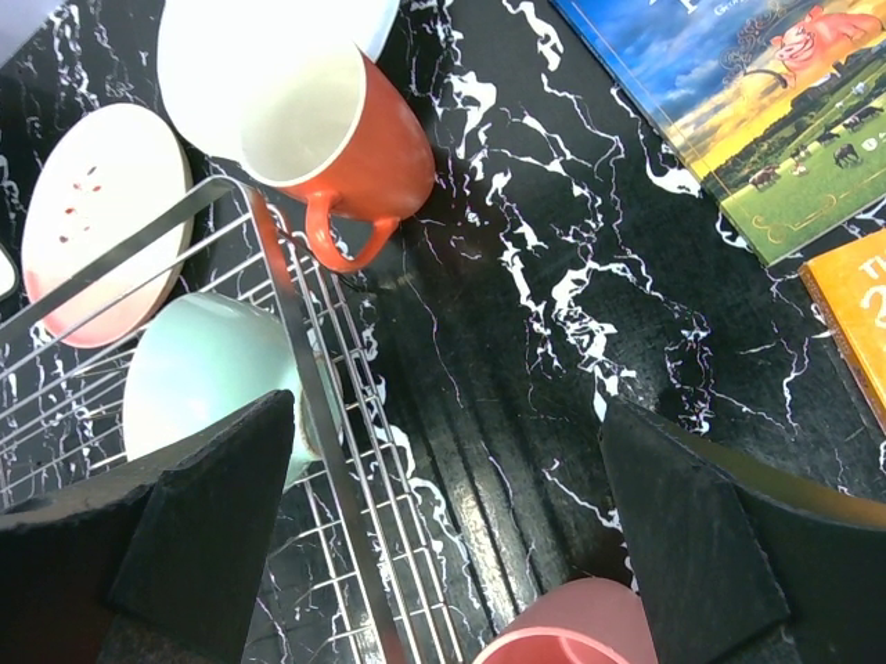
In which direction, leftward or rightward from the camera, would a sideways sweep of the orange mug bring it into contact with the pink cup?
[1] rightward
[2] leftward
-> 1
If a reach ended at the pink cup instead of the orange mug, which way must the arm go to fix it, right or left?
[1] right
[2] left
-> 2
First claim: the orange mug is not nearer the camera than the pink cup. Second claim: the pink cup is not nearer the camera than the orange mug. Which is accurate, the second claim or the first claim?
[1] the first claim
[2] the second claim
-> 1
